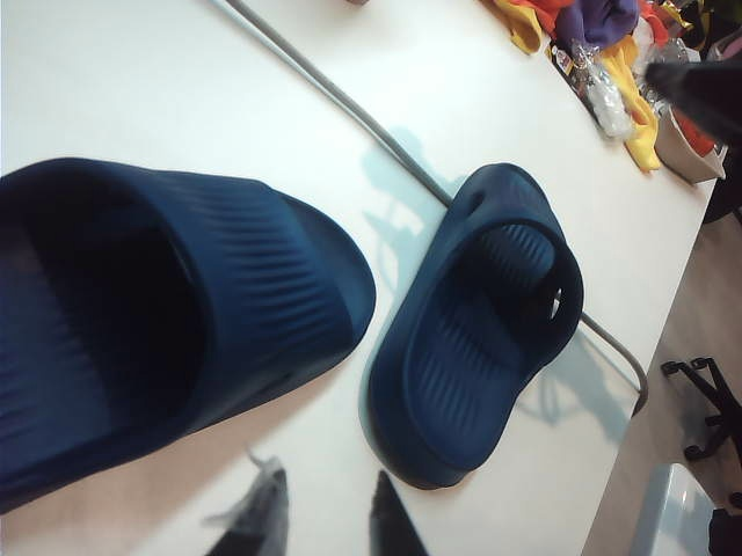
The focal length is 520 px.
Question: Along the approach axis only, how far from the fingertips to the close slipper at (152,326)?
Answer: Approx. 4.4 in.

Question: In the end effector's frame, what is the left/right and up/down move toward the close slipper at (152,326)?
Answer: Left by 3.3 in; down by 1.6 in.

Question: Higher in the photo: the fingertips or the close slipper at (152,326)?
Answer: The close slipper at (152,326).

